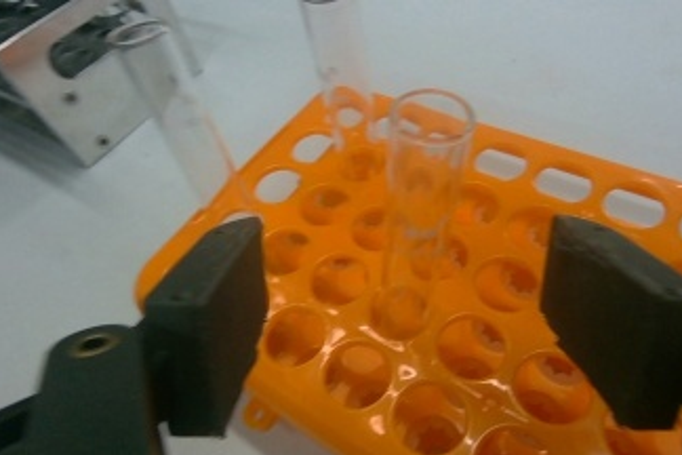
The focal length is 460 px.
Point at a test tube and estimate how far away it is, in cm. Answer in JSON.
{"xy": [333, 26], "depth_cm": 11.5}
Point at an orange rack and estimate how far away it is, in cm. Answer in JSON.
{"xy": [457, 409], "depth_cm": 11.4}
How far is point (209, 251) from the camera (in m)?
0.084
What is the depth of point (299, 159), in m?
0.186
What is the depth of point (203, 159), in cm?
14.0
